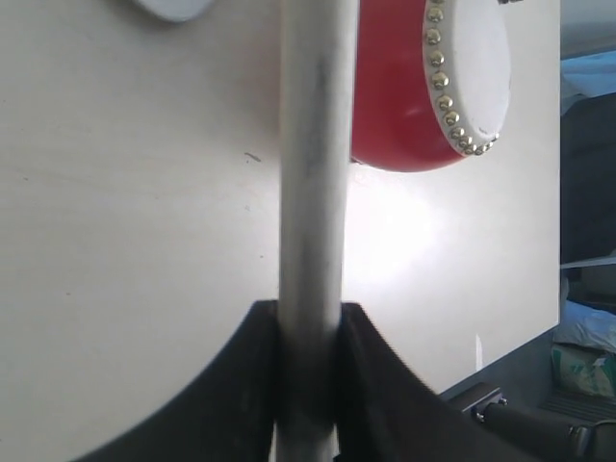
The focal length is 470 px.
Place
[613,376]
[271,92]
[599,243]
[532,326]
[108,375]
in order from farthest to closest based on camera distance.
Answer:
[613,376] → [599,243] → [532,326] → [271,92] → [108,375]

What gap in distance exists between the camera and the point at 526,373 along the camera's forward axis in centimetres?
289.1

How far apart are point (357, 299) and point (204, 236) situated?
0.16 m

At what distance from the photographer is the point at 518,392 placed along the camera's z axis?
2768mm

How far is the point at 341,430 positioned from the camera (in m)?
0.10

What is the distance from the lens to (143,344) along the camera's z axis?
23.9 centimetres

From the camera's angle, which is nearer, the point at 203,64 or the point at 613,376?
the point at 203,64

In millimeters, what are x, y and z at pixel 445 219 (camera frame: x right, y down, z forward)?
(147, 11, 503)

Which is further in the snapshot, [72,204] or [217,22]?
[217,22]

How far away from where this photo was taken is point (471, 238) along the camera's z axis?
1.814ft

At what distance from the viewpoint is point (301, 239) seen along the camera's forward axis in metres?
0.09

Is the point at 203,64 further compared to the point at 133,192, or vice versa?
the point at 203,64

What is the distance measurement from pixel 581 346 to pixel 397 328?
328.0 cm

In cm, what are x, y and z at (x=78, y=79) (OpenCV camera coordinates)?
(-10.3, -5.9, 21.6)

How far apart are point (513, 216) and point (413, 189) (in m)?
0.29

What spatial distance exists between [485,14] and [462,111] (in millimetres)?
75

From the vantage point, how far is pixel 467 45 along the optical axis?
0.29 m

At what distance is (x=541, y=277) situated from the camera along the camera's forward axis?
0.76 metres

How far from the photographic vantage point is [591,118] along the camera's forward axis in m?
1.25

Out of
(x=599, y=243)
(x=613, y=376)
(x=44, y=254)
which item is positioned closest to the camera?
(x=44, y=254)

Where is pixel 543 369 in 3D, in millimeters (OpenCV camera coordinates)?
(1557, 1047, 3148)

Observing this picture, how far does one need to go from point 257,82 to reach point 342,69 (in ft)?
0.75

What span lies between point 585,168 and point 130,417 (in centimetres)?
129.9
